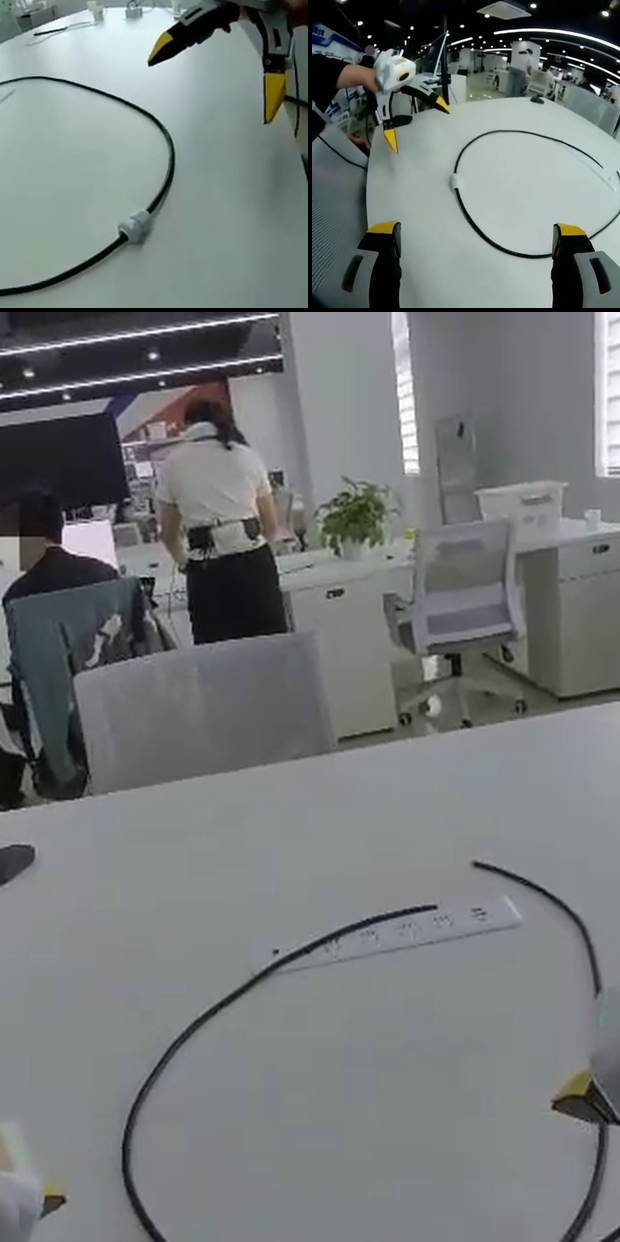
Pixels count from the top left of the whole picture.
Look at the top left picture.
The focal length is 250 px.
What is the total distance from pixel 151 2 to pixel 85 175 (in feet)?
7.707

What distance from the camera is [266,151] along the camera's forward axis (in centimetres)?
33.9

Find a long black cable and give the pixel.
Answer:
(172, 165)

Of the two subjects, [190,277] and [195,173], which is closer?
[190,277]

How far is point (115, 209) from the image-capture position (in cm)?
24.7

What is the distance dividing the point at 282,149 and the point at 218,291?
0.247 meters

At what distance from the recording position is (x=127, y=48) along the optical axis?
0.707m

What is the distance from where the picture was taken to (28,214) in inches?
9.24

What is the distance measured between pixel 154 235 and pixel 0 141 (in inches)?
11.28

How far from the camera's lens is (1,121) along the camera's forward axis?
0.391m

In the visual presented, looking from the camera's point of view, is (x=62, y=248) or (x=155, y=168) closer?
(x=62, y=248)

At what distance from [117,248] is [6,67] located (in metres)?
0.726

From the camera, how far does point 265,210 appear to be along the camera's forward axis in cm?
25.6

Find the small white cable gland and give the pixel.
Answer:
(134, 229)

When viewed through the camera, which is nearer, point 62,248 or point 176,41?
point 62,248

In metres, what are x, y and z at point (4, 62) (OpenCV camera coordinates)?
(-0.488, -0.349, 0.718)

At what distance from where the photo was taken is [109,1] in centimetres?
222.2

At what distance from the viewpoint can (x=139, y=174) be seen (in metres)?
0.288

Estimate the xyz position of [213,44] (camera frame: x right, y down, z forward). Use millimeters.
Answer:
(225, -389, 804)
